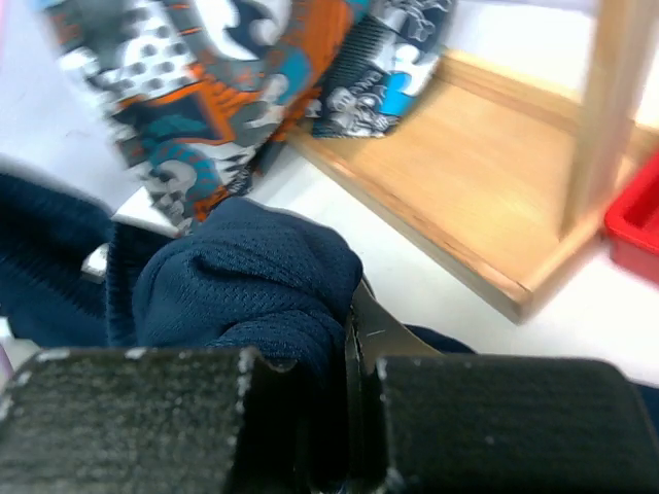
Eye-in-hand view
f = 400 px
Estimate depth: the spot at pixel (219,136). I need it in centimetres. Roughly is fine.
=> 46
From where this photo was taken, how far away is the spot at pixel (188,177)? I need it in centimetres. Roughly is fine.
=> 49
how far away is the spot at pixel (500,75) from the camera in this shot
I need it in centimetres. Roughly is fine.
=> 52
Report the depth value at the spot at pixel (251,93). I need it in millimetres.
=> 446
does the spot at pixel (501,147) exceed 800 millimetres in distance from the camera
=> No.
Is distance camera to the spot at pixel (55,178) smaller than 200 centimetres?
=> Yes.
